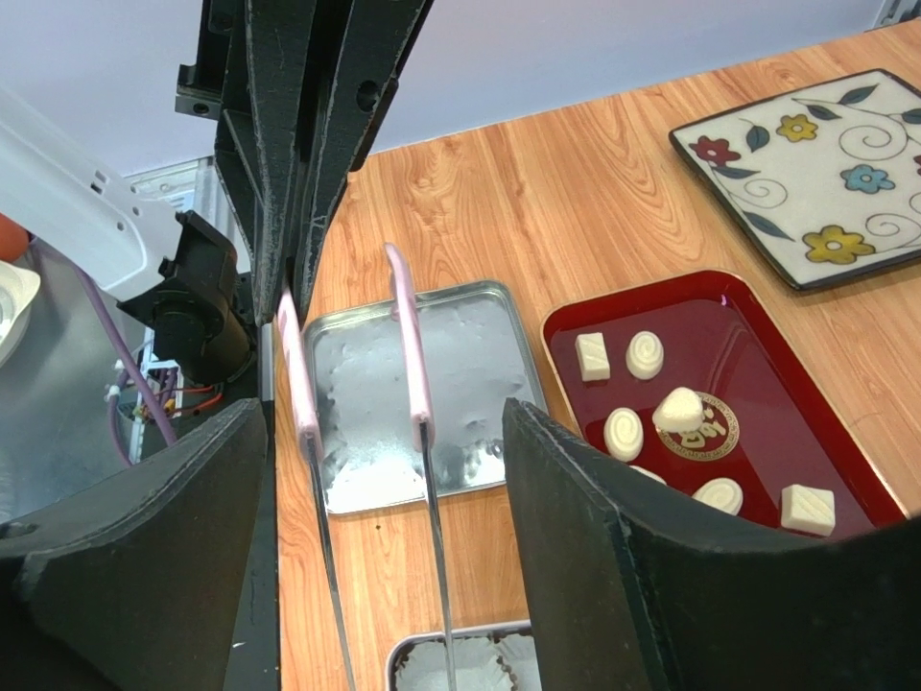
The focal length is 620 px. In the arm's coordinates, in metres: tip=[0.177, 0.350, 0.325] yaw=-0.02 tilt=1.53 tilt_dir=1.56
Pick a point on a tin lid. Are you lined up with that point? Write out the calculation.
Tin lid: pixel (484, 389)
Going straight down, the gripper lands at: (464, 649)
Offset right in the picture ≈ 0.027 m
Offset up in the picture ≈ 0.194 m
Picture right, in the arm's axes = (cos(yaw), sin(yaw)) = (cos(-0.02), sin(-0.02)) = (1.000, -0.020)
Picture up, in the arm's axes = (-sin(yaw), cos(yaw)) = (0.020, 1.000)
Move = offset right × picture right + offset up × picture up = 0.027 × (1.000, -0.020) + 0.194 × (0.020, 1.000) = (0.031, 0.193) m
New position = tip + move = (0.177, 0.350) + (0.031, 0.193) = (0.208, 0.543) m
Length of the move = √(0.031² + 0.193²) = 0.195 m
Lined up (within 0.02 m)? 0.195 ≥ 0.02, so no
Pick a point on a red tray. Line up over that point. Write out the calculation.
Red tray: pixel (743, 360)
Going straight down, the gripper lands at: (464, 649)
Offset right in the picture ≈ 0.222 m
Offset up in the picture ≈ 0.193 m
Picture right, in the arm's axes = (cos(yaw), sin(yaw)) = (cos(-0.02), sin(-0.02)) = (1.000, -0.020)
Picture up, in the arm's axes = (-sin(yaw), cos(yaw)) = (0.020, 1.000)
Move = offset right × picture right + offset up × picture up = 0.222 × (1.000, -0.020) + 0.193 × (0.020, 1.000) = (0.226, 0.189) m
New position = tip + move = (0.177, 0.350) + (0.226, 0.189) = (0.403, 0.539) m
Length of the move = √(0.226² + 0.189²) = 0.295 m
Lined up before the move (within 0.02 m)? 0.295 ≥ 0.02, so no
